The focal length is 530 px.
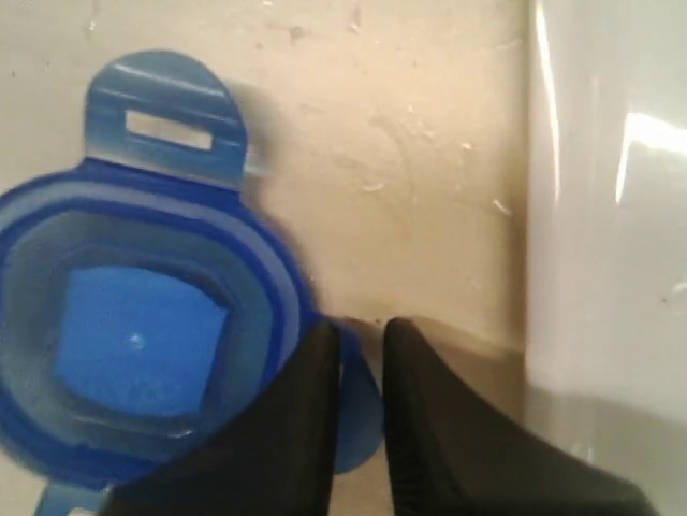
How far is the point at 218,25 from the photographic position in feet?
0.39

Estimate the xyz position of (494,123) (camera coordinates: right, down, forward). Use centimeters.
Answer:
(3.2, -2.4, 11.1)

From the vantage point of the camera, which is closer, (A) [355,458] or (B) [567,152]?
(B) [567,152]

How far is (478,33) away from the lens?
109mm

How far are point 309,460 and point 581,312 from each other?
7.4 cm

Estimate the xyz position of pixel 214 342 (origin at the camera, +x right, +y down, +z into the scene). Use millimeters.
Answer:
(-31, 25, 127)

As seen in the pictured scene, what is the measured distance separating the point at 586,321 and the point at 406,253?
0.133 ft

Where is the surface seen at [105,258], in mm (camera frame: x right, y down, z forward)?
(-57, 5, 129)

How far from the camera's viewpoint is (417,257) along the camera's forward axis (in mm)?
118

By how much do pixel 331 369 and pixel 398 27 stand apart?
7.1 cm

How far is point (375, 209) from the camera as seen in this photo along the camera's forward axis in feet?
0.39

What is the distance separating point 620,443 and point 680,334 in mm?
27

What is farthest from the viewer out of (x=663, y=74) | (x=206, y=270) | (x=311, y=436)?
(x=206, y=270)

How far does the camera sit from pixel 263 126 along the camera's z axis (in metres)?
0.12

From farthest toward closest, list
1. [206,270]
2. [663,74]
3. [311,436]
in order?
[206,270]
[663,74]
[311,436]

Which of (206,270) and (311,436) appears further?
(206,270)

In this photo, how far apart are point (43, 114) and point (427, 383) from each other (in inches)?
4.38

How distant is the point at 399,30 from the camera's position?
112mm

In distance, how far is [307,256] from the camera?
0.12 metres

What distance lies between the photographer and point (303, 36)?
0.12 m

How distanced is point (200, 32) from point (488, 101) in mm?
66

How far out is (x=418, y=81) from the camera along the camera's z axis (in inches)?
4.43

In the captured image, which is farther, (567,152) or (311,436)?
(567,152)
